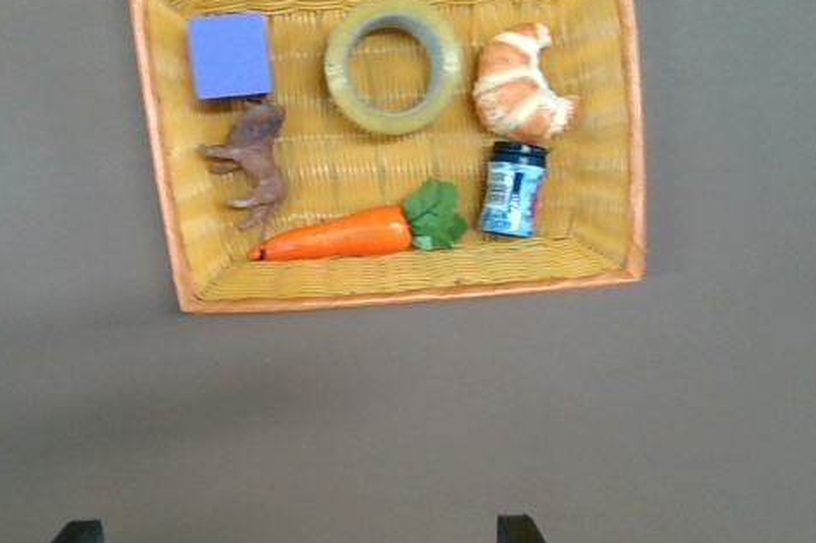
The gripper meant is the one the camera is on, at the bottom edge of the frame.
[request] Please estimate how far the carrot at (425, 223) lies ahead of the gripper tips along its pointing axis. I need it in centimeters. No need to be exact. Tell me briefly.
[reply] About 42 cm along the axis.
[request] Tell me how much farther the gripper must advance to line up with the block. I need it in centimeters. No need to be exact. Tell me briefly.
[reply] Something like 38 cm.
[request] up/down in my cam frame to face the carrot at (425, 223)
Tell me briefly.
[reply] The answer is up.
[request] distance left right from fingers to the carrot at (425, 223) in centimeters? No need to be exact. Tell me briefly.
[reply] Around 8 cm right.
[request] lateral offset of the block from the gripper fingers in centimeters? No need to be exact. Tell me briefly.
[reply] I'd say 8 cm left.
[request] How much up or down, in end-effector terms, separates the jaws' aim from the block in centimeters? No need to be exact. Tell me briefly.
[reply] Looks like 20 cm up.
